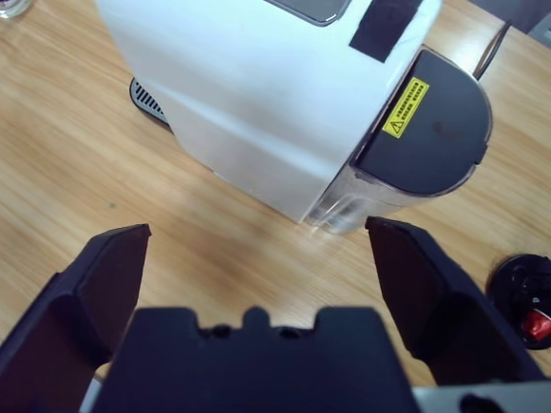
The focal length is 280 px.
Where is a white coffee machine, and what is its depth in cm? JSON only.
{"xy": [256, 85], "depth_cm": 16.7}
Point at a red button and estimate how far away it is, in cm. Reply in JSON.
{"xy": [538, 325], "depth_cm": 29.1}
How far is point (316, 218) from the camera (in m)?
0.31
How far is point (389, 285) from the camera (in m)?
0.11
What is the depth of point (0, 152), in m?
0.35
